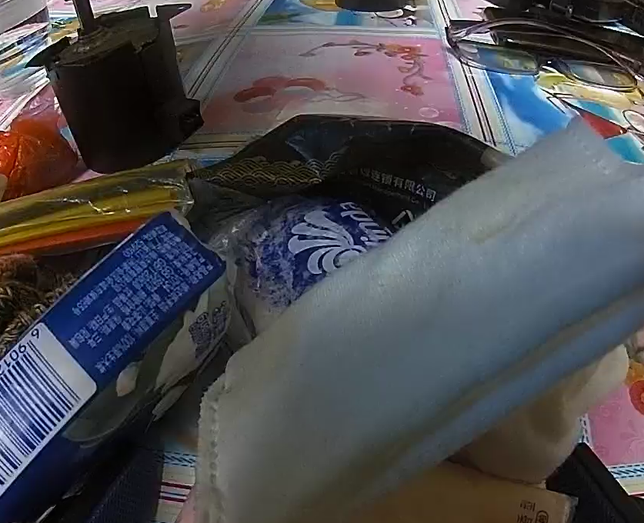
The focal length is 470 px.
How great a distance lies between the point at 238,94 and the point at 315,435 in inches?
8.37

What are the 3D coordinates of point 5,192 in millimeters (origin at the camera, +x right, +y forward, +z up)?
(-140, 174, 34)

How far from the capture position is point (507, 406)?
5.8cm

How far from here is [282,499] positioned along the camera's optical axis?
63 millimetres

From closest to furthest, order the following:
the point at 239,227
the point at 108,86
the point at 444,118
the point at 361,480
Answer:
the point at 361,480 → the point at 239,227 → the point at 108,86 → the point at 444,118

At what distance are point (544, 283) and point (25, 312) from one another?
104 mm

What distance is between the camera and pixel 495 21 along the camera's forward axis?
24.5 centimetres

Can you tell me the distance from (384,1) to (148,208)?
0.940ft

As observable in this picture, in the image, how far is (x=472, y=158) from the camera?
0.421ft

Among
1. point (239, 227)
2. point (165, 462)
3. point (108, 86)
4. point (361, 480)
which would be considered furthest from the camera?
point (108, 86)

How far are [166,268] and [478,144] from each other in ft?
0.298

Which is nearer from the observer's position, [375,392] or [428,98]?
[375,392]

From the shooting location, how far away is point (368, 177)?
13.7 centimetres

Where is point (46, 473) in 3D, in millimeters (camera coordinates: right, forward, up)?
(-51, 69, -37)

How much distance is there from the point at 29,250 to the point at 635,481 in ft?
0.626

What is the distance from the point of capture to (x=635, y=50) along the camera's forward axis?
27.6cm

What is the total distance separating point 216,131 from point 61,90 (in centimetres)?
7.7

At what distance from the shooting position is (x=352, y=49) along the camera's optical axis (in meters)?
0.274

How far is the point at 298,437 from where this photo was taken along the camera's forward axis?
0.218 ft

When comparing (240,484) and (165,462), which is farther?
(165,462)

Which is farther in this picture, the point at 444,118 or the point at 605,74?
the point at 605,74

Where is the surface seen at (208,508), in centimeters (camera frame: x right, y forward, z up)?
(-1.9, 6.7, -3.9)

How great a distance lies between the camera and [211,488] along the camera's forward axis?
69 millimetres
